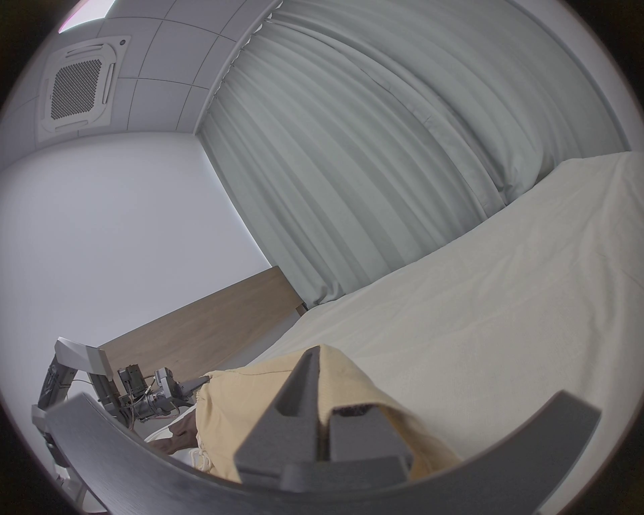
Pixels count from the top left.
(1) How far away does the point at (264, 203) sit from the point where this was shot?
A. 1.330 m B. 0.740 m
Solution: A
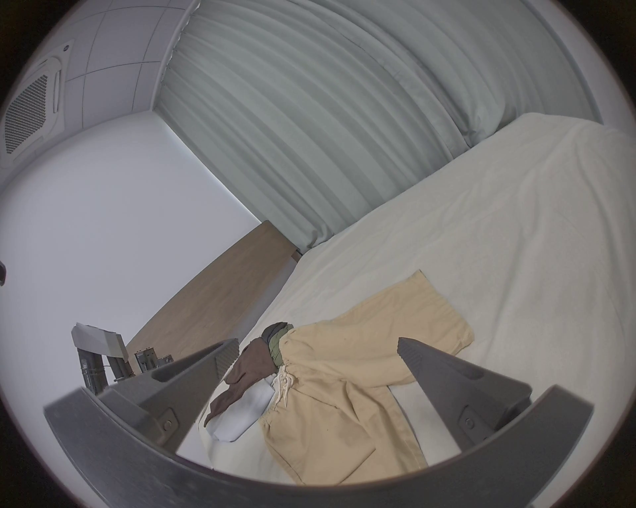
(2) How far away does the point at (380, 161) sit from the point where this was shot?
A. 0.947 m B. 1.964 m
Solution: A
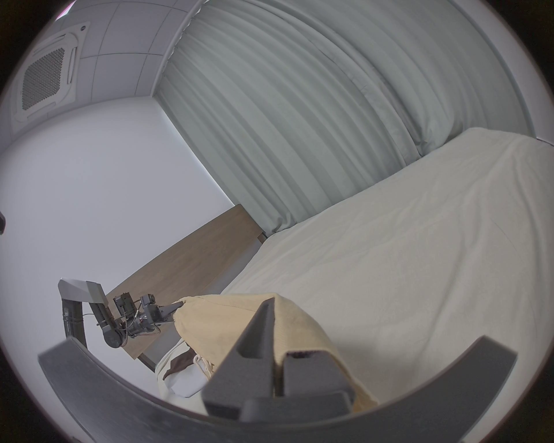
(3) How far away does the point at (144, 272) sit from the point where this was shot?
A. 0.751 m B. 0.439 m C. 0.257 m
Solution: A
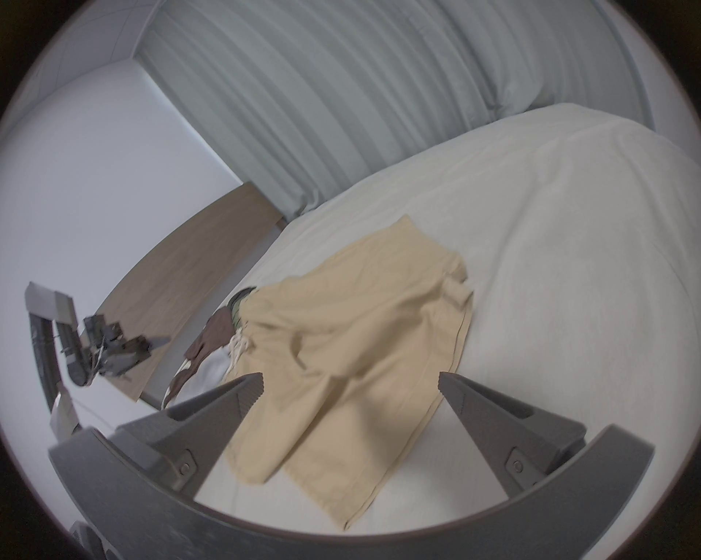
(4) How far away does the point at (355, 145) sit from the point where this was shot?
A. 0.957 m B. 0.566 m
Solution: A
